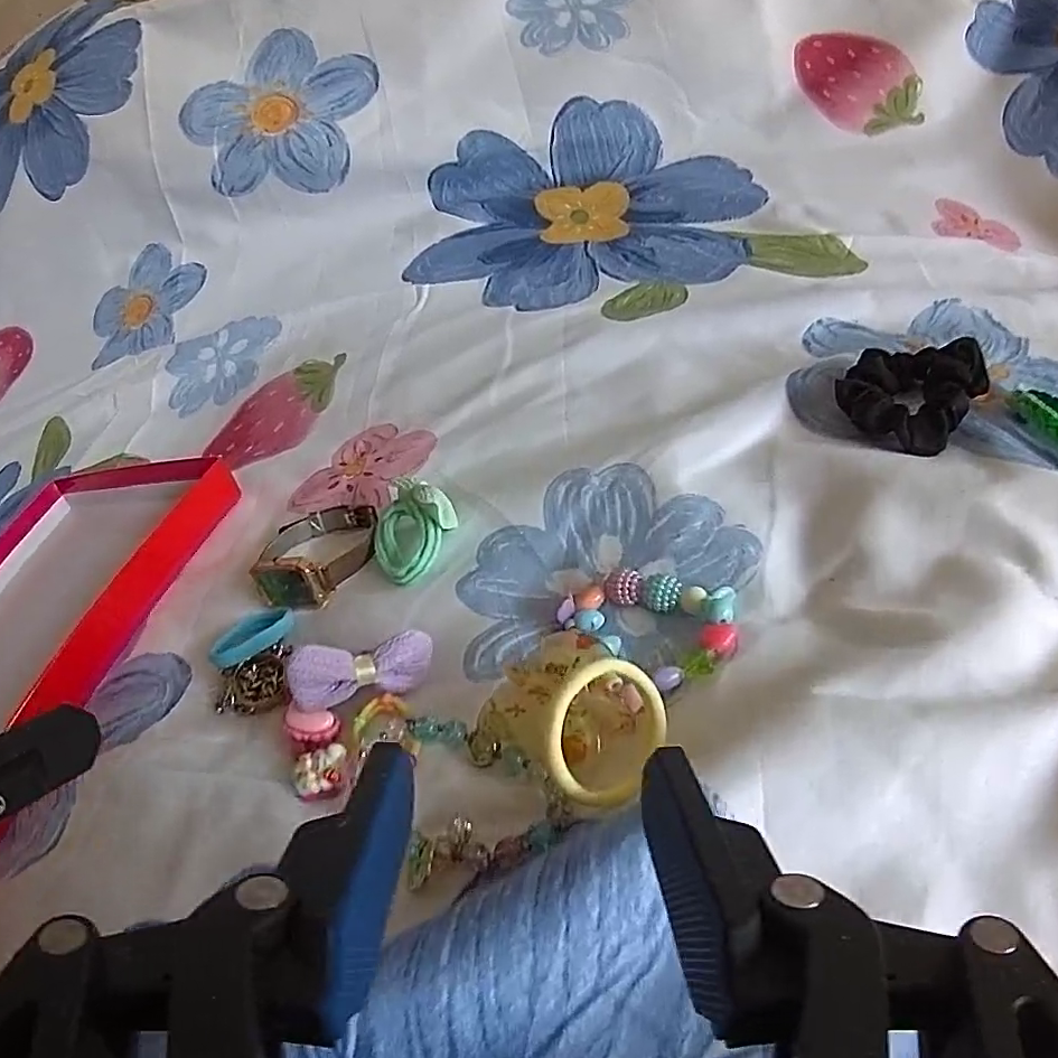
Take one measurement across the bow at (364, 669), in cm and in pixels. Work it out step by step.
Actual size: about 4.8 cm
Endpoints: (288, 680), (430, 660)
Size in pixels = sqrt((430 - 288)^2 + (680 - 660)^2) = 143 px
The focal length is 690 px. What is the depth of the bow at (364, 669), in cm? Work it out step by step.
Distance from the camera = focal length * actual size / size in pixels = 690 * 4.8 / 143 = 23.2 cm
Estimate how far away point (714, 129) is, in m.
0.476
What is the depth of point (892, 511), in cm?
22.8
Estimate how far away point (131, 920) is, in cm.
18.0
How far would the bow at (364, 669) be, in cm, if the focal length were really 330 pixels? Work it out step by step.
Distance from the camera = focal length * actual size / size in pixels = 330 * 4.8 / 143 = 11.1 cm
